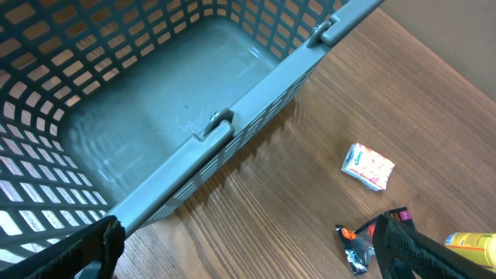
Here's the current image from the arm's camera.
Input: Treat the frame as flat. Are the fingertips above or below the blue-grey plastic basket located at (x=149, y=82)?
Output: Below.
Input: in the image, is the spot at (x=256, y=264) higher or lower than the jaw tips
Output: Lower.
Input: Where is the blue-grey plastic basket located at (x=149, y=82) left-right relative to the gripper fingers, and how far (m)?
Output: Left 0.169 m.
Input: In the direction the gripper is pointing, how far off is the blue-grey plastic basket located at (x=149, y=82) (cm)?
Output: 35.3 cm.
